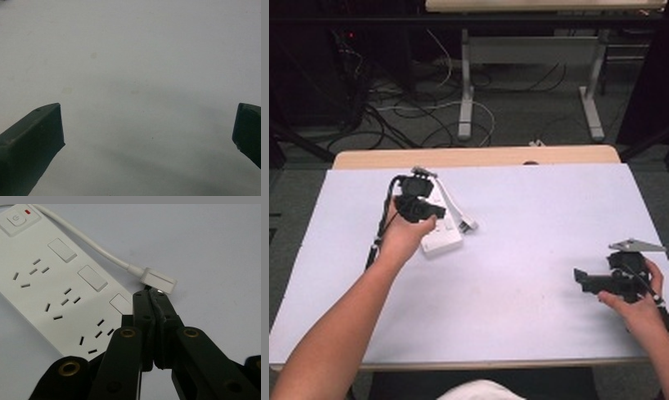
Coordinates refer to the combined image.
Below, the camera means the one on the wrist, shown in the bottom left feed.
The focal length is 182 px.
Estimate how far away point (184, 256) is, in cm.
23.5
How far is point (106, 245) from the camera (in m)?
0.223
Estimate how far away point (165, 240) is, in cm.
23.8
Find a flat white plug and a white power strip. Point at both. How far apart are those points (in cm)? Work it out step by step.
Flat white plug: pixel (161, 279), depth ≈ 18.1 cm
White power strip: pixel (42, 282), depth ≈ 17.1 cm
Gap across the image ≈ 11.4 cm
Depth gap = 18.1 - 17.1 = 1.0 cm
Straight-line distance = √(gap across the image² + depth gap²) = √(11.4² + 1.0²) = 11.4 cm
